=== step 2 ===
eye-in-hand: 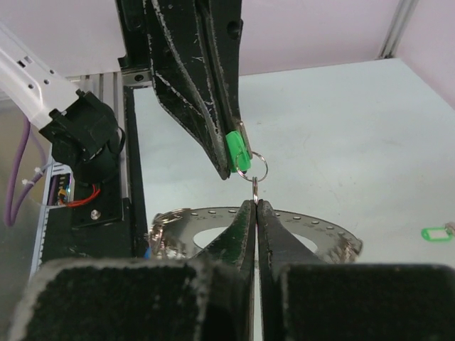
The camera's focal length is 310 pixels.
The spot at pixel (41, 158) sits 22.5 inches from the camera.
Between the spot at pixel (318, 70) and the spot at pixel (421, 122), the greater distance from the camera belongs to the spot at pixel (318, 70).
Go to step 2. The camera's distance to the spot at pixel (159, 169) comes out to 21.8 inches.
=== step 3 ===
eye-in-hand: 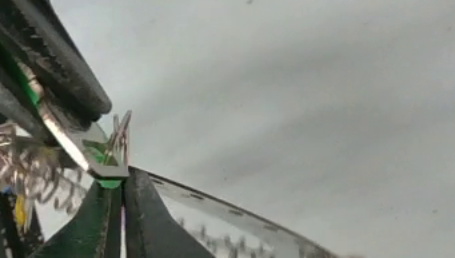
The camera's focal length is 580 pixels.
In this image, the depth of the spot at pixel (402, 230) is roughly 14.2 inches.
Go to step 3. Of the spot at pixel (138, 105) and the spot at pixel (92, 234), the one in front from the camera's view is the spot at pixel (92, 234).
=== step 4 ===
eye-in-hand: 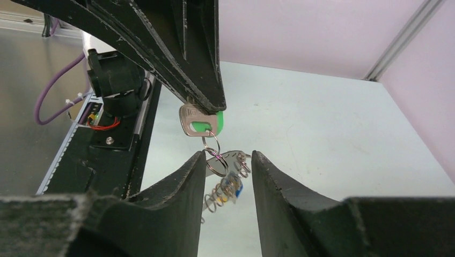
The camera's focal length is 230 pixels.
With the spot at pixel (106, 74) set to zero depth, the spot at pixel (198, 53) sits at -9.1 inches.
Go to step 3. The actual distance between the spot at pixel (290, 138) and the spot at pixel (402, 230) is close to 3.3 inches.
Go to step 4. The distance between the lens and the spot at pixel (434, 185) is 20.7 inches.
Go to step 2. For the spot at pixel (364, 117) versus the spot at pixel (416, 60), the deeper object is the spot at pixel (416, 60).
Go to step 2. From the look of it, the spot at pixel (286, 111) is 25.6 inches from the camera.
